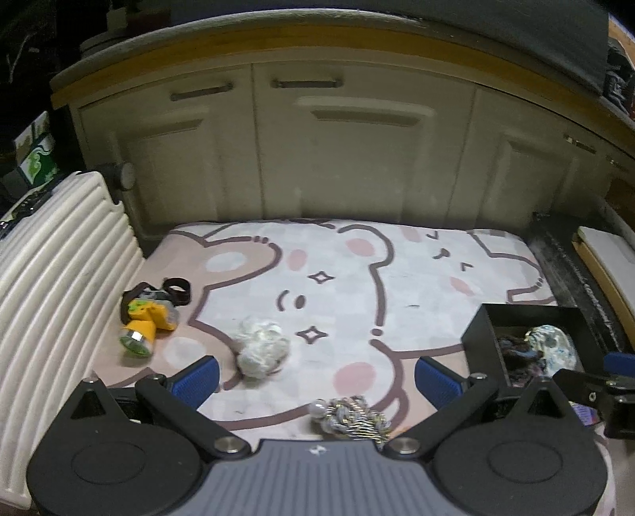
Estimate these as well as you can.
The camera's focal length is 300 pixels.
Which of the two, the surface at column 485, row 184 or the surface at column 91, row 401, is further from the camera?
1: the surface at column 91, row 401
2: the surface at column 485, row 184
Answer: 2
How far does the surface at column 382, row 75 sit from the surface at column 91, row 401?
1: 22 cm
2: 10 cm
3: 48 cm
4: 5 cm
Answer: 3
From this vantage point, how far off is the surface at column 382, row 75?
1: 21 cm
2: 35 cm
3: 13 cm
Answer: 2
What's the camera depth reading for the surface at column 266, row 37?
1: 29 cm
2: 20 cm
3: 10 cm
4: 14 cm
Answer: 1
